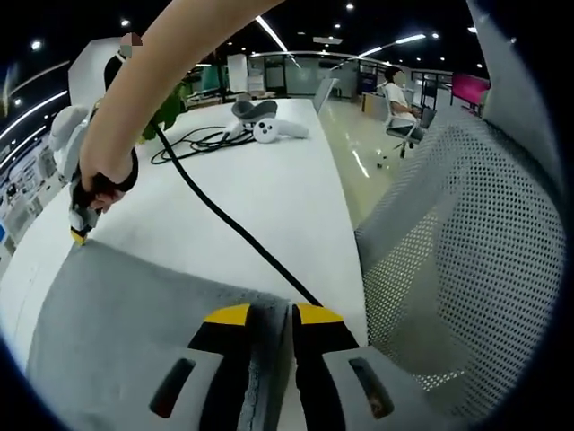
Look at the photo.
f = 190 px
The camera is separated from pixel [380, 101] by 4099 millimetres.
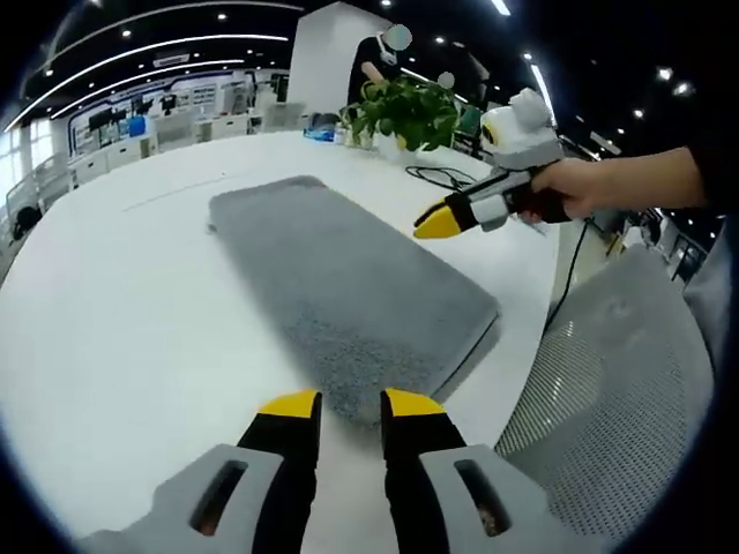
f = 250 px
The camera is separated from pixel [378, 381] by 151 millimetres.
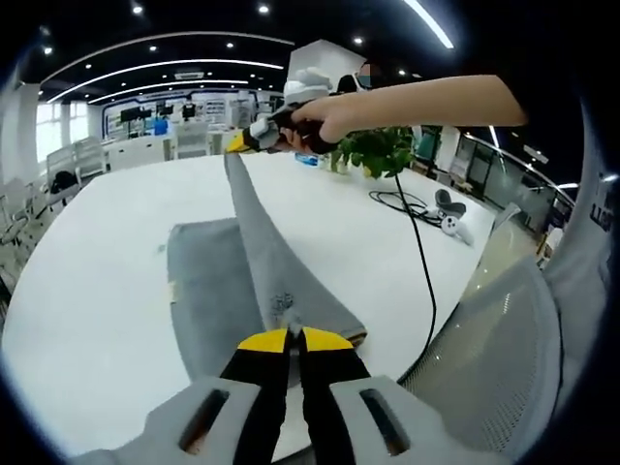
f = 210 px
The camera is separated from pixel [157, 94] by 3707 millimetres.
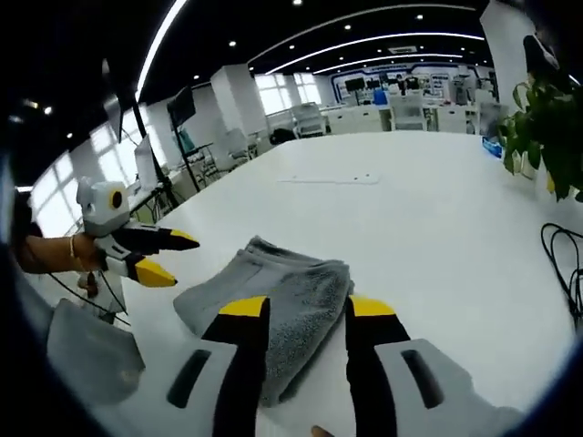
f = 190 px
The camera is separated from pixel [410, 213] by 311 millimetres.
